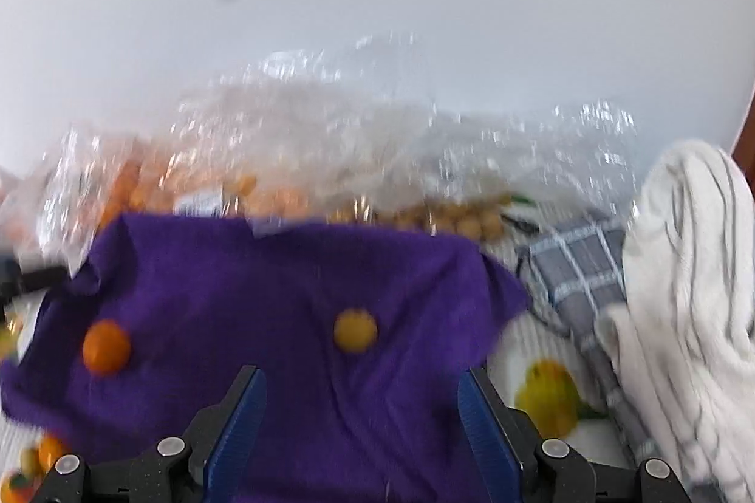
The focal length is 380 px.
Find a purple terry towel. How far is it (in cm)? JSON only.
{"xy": [361, 458], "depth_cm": 19.7}
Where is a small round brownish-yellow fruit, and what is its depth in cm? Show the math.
Location: (355, 329)
Opposite edges: (333, 331), (377, 331)
Apparent size = 377 - 333 = 44 px
True size ~ 2.8 cm
Distance from the camera = focal length * true size / apparent size = 380 * 2.8 / 44 = 24.2 cm
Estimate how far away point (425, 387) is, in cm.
21.6
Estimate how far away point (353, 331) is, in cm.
23.5
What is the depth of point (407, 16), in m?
0.263
